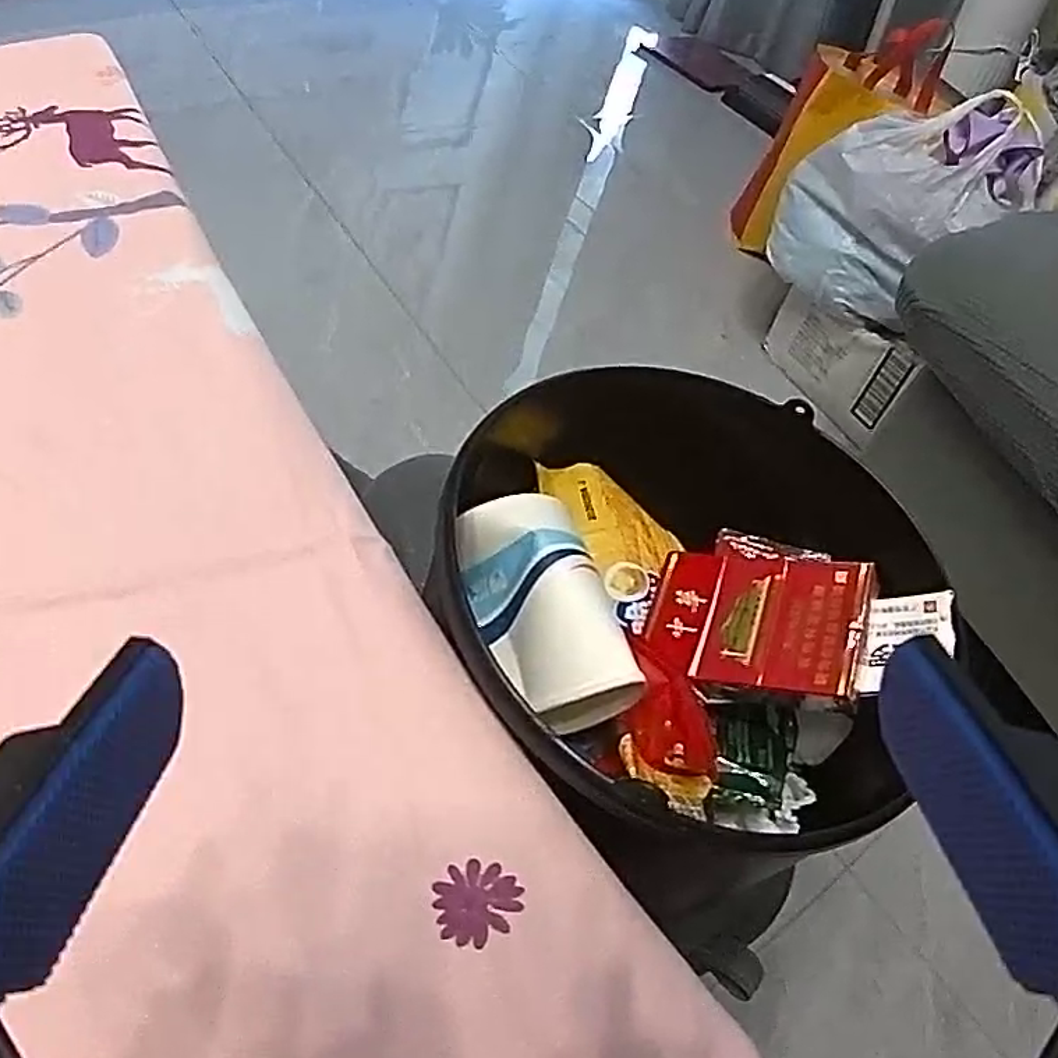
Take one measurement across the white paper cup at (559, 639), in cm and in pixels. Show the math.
Real size ~ 8.9 cm
Endpoints: (484, 503), (604, 719)
Apparent size = sqrt((604 - 484)**2 + (719 - 503)**2) = 247 px
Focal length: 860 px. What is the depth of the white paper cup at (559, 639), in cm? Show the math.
Depth = focal length * real size / apparent size = 860 * 8.9 / 247 = 31.0 cm
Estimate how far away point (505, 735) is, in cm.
24.4
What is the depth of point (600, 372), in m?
0.363
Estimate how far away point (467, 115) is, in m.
1.432
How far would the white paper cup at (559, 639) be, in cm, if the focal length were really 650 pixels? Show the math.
Depth = focal length * real size / apparent size = 650 * 8.9 / 247 = 23.4 cm
